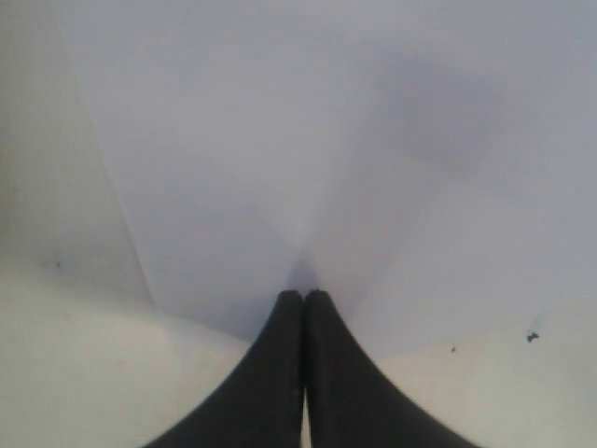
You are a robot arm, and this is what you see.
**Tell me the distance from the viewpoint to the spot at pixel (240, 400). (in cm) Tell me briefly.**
Maybe 7 cm.

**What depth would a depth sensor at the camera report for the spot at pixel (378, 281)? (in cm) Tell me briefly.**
Looks like 12 cm.

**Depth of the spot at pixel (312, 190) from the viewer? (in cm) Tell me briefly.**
12 cm.

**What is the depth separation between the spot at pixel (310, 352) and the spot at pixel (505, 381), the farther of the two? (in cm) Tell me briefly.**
Roughly 4 cm.

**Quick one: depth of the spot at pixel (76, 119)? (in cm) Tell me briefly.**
The spot at pixel (76, 119) sits about 11 cm away.

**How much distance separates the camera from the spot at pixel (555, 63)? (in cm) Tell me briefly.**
Approximately 12 cm.

